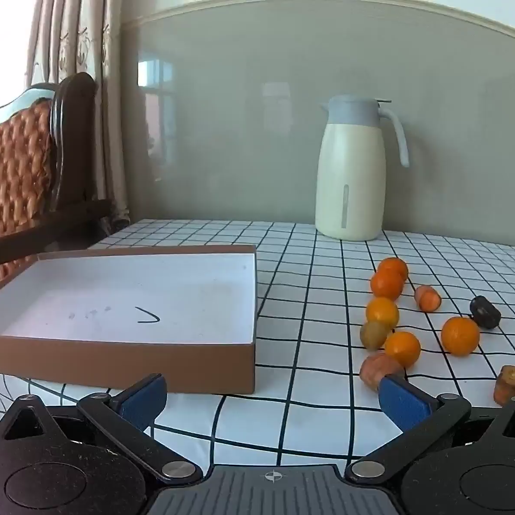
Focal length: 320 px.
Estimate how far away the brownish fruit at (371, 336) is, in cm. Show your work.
Actual size ≈ 2.7 cm
Opposite edges: (366, 348), (379, 321)
Size in the image = √((379 - 366)² + (348 - 321)²) = 30 px
Distance from the camera = focal length · actual size / size in the image = 320 · 2.7 / 30 = 28.8 cm
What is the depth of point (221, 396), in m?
0.233
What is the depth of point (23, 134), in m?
0.533
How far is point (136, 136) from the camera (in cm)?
68.9
